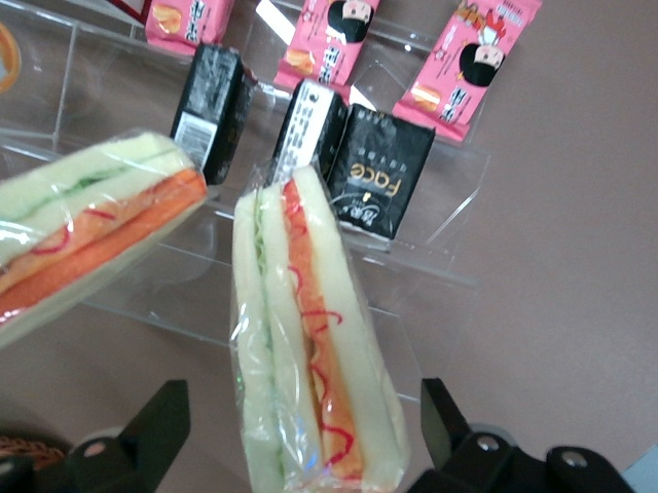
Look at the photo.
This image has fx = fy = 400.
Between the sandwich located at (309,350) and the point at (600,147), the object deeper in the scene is the point at (600,147).
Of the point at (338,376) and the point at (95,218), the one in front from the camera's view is the point at (338,376).
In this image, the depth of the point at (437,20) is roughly 0.337 m.
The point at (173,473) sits 0.406 m from the camera.
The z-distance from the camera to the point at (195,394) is 0.391 m.
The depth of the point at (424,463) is 0.399 m.
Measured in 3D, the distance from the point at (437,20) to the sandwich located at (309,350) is 0.316 m.
